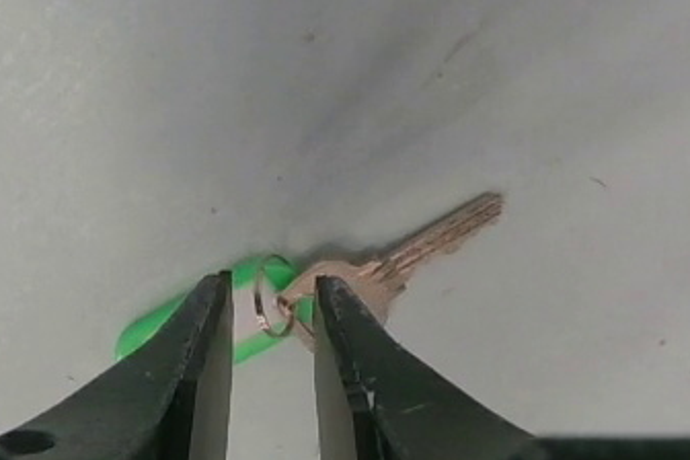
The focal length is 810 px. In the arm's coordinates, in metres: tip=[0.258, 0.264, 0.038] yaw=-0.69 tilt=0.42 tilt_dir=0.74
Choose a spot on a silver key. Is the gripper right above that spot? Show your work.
Silver key: at (380, 278)
Spot straight below the gripper: (266, 227)
Gap right in the picture ≈ 0.025 m
Gap up in the picture ≈ -0.013 m
Picture right, in the arm's axes = (cos(yaw), sin(yaw)) = (cos(-0.69), sin(-0.69)) = (0.771, -0.637)
Picture up, in the arm's axes = (-sin(yaw), cos(yaw)) = (0.637, 0.771)
Move = gap right * picture right + gap up * picture up = 0.025 * (0.771, -0.637) + (-0.013) * (0.637, 0.771) = (0.011, -0.026) m
New position = tip + move = (0.258, 0.264) + (0.011, -0.026) = (0.269, 0.238) m
Length of the move = sqrt(0.011^2 + (-0.026)^2) = 0.028 m
Lined up (within 0.02 m)? 0.028 >= 0.02, so no
